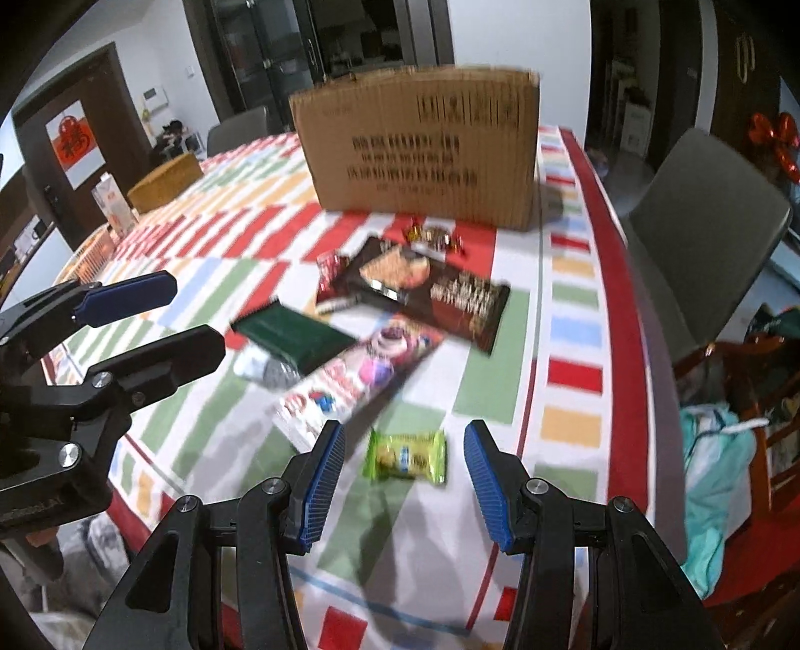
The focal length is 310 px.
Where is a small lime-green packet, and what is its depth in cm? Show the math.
Pixel: (408, 456)
Edge pixels: (366, 450), (446, 458)
Apparent size = sqrt((446 - 366)^2 + (458 - 450)^2) = 80 px
Physical size: about 4.3 cm
Depth = focal length * physical size / apparent size = 310 * 4.3 / 80 = 16.7 cm
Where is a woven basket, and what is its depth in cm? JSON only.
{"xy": [165, 183], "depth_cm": 54.0}
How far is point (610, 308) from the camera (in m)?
0.207
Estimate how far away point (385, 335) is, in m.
0.201
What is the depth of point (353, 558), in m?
0.134
